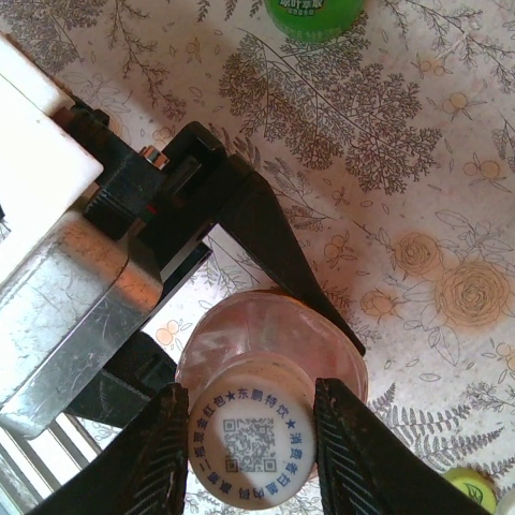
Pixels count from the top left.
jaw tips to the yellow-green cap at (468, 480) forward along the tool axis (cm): 9.1
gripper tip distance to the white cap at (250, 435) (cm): 0.8
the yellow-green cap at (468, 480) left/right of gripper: right
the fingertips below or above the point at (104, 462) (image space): above
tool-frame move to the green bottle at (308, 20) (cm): right: 3.6, up: 8.8, forward: 21.5
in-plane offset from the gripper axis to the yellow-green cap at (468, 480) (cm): right: 13.2, down: 15.7
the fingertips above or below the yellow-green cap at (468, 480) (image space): above
